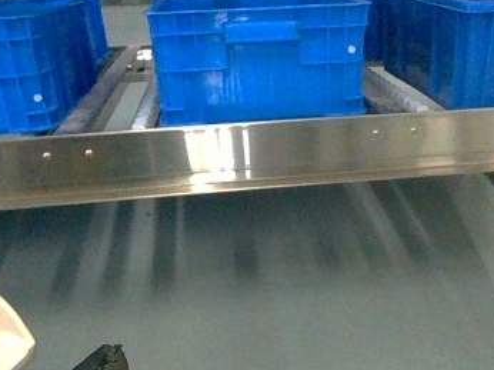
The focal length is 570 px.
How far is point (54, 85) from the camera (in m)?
0.885
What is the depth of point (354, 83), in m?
0.854
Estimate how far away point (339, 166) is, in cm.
86.1
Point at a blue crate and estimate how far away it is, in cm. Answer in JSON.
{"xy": [250, 55], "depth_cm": 83.5}
